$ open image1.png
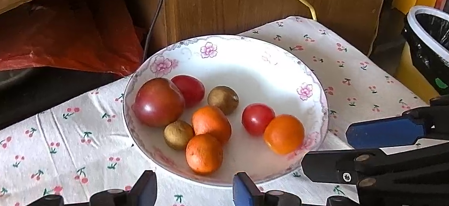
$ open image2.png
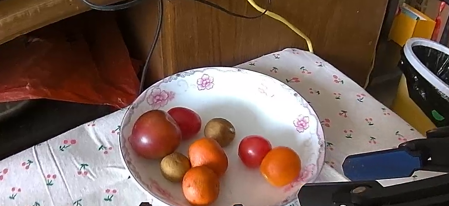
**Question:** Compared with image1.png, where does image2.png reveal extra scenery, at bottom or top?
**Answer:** top

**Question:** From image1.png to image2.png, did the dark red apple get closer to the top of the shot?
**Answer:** no

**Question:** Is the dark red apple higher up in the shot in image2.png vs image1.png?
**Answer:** no

